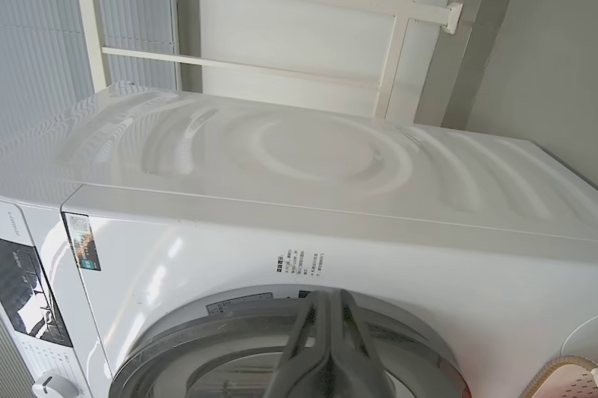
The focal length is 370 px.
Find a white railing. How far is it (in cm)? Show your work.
Pixel: (400, 6)
Edges: (86, 42), (403, 42)
Span in the image = 403 - 86 = 317 px
True span ≈ 84.4 cm
Distance = focal length * true span / span in the image = 370 * 84.4 / 317 = 98.5 cm
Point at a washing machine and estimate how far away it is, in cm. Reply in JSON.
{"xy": [175, 209], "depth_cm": 38.3}
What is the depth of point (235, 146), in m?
0.53
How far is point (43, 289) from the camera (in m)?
0.42
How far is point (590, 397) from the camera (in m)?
0.47
